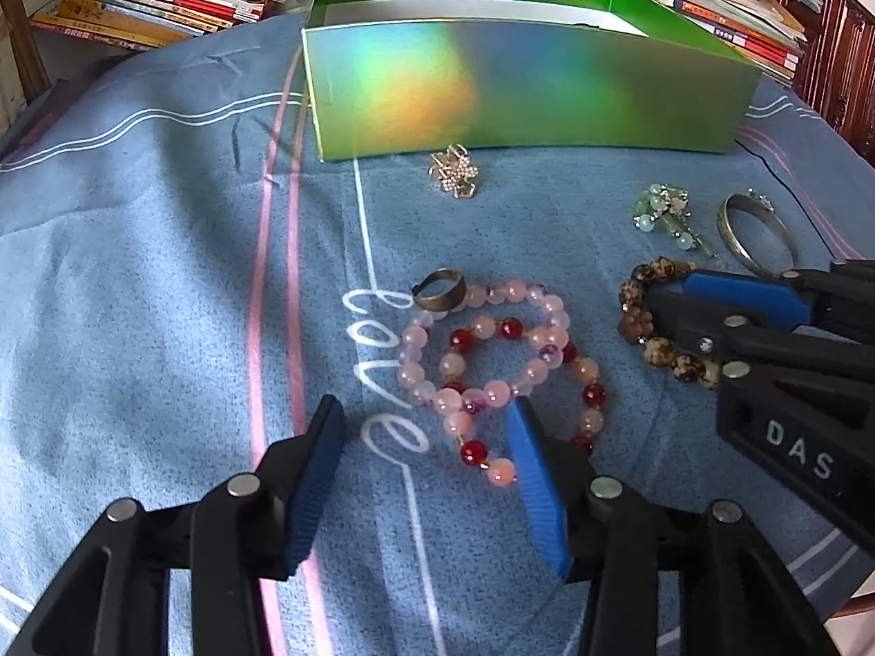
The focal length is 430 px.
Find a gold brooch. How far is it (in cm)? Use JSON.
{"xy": [451, 167], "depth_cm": 18.5}
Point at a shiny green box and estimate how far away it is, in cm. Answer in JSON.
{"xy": [416, 55], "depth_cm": 16.6}
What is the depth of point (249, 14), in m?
0.362
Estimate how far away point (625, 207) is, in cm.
19.1
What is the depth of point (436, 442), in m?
0.123
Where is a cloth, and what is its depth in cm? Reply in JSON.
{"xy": [152, 292], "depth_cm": 15.7}
